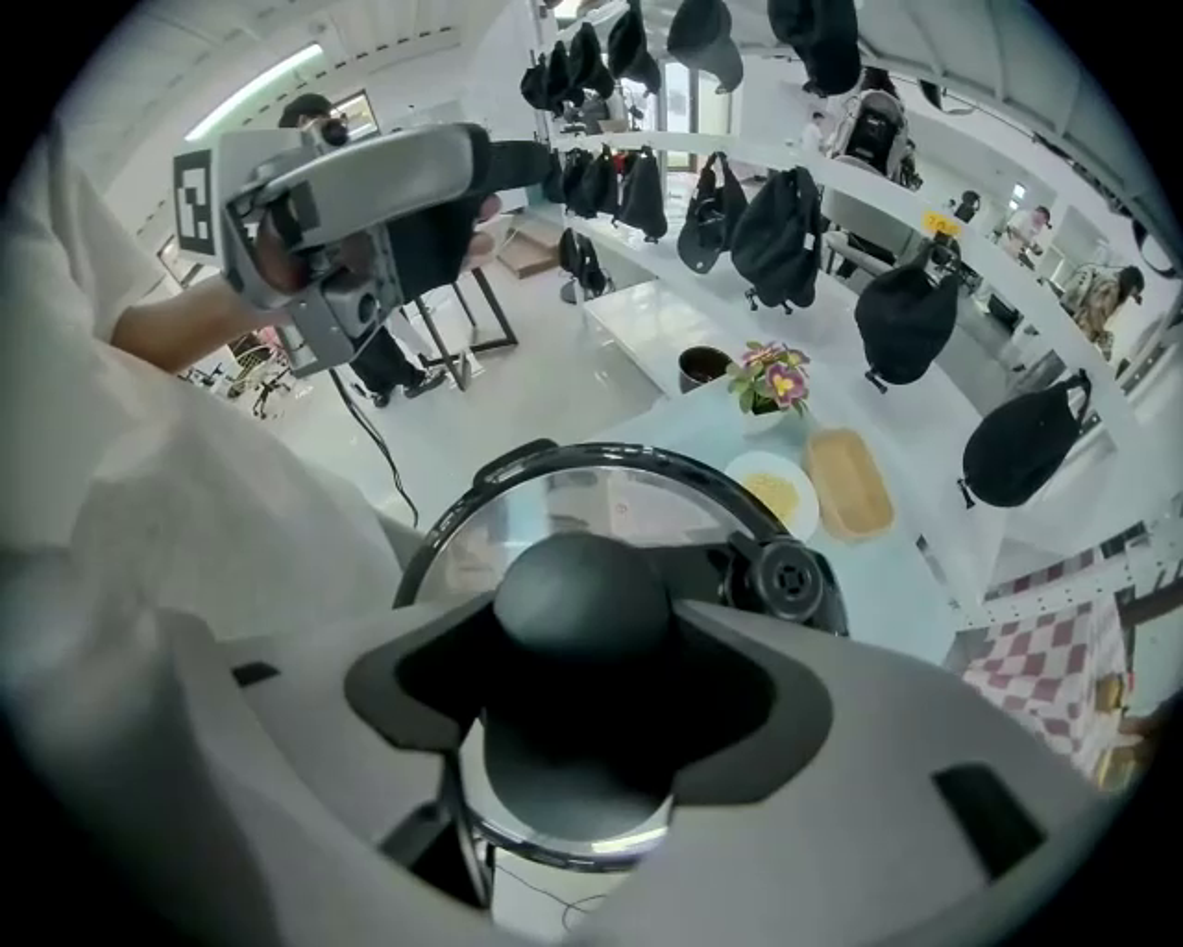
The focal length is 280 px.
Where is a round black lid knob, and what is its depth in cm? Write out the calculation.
Pixel: (575, 587)
Endpoints: (582, 533), (582, 659)
Size in pixels = 659 - 533 = 126 px
Actual size ≈ 3.6 cm
Depth = focal length · actual size / size in pixels = 280 · 3.6 / 126 = 8.0 cm
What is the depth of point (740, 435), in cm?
41.7
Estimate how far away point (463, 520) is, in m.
0.169
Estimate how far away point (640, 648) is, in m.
0.068
